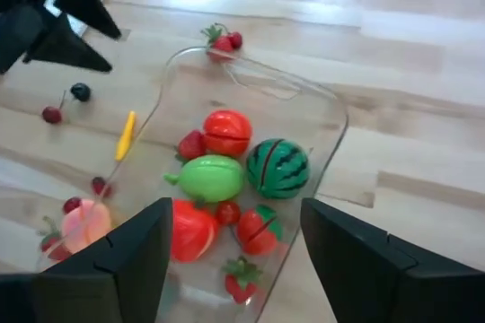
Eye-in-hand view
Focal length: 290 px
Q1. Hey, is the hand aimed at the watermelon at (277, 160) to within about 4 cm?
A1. No.

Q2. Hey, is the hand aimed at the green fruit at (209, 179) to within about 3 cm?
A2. No.

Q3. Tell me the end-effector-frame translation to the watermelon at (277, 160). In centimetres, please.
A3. It's 4.5 cm right, 4.1 cm down and 16.0 cm forward.

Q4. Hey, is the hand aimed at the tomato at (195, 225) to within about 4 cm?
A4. No.

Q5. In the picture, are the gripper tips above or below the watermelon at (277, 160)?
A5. The gripper tips appear below the watermelon at (277, 160) in the picture.

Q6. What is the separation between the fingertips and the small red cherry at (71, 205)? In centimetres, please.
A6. Close to 28.2 cm.

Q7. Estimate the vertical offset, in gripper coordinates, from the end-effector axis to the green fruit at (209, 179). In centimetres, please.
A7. You'd move 6.4 cm down.

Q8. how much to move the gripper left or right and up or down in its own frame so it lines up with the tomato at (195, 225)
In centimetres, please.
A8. To center the tomato at (195, 225) on the tool axis, the gripper moves 3.1 cm left and 9.7 cm down.

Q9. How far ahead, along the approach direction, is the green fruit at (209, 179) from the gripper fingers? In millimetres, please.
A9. Still 165 mm.

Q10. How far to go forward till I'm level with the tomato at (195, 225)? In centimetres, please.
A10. 13.7 cm in the pointing direction.

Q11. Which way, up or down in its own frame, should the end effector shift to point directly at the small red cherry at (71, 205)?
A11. Shift down.

